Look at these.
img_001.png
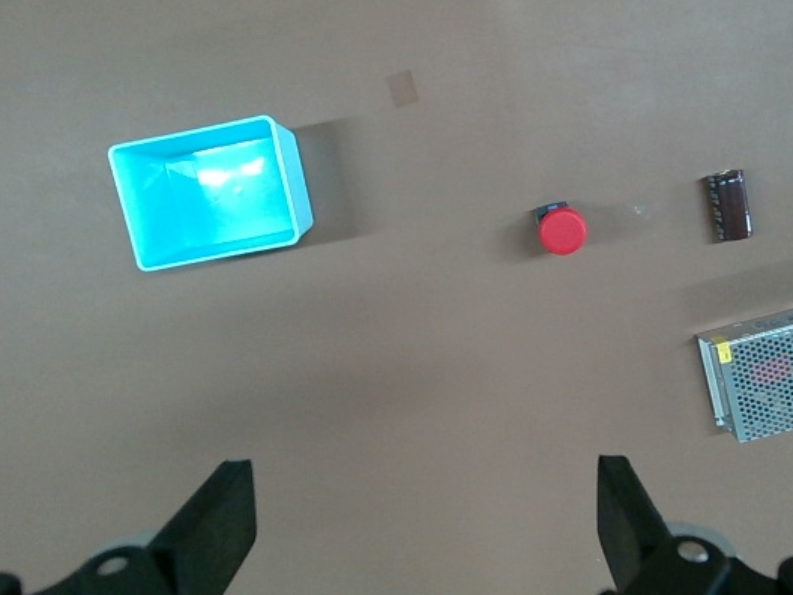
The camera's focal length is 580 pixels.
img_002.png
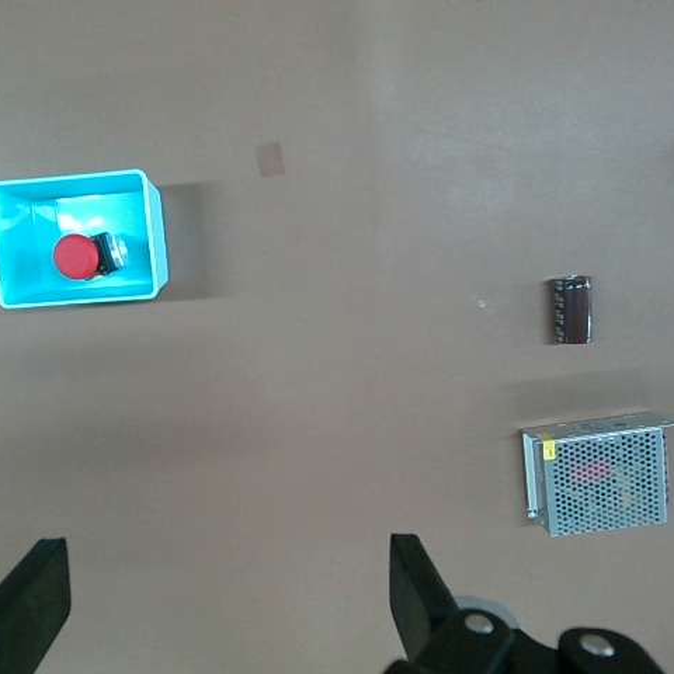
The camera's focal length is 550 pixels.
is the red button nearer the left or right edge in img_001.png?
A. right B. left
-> A
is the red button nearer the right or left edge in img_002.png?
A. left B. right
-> A
